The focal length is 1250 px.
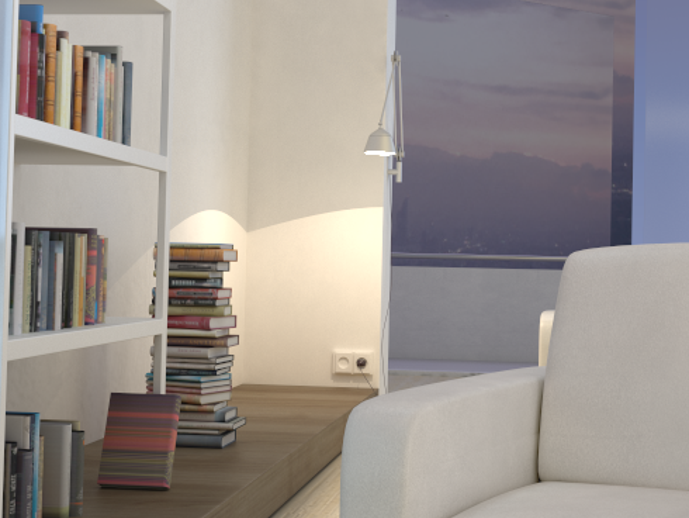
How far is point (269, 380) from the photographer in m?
6.47

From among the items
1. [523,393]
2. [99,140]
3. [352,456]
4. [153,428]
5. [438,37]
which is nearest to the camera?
[352,456]

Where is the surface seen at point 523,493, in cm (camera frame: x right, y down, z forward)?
(33, 43, 230)

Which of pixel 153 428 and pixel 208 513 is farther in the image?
pixel 153 428

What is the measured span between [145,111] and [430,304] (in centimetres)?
549

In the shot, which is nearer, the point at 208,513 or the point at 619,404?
the point at 619,404

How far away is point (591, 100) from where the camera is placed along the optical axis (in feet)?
50.8

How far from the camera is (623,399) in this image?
95.6 inches

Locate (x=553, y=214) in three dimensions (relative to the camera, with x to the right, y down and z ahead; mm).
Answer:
(2565, -545, 15197)

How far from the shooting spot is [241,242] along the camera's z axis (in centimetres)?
638

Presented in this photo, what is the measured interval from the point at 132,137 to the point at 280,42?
1951mm

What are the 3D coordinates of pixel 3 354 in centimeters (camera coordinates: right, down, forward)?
(-55, 15, 204)

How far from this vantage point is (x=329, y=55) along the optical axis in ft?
21.1

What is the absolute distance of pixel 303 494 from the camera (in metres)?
4.34

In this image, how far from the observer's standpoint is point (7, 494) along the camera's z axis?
277cm

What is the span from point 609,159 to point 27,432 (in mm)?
13549

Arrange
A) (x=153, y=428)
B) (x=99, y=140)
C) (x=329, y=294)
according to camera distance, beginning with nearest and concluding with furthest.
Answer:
(x=99, y=140), (x=153, y=428), (x=329, y=294)

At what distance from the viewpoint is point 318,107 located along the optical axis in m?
6.44

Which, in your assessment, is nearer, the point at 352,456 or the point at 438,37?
the point at 352,456

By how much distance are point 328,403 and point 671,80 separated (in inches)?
169

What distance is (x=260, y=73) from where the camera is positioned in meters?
6.49

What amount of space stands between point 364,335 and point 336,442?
4.37 ft

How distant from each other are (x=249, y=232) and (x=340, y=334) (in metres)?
0.71
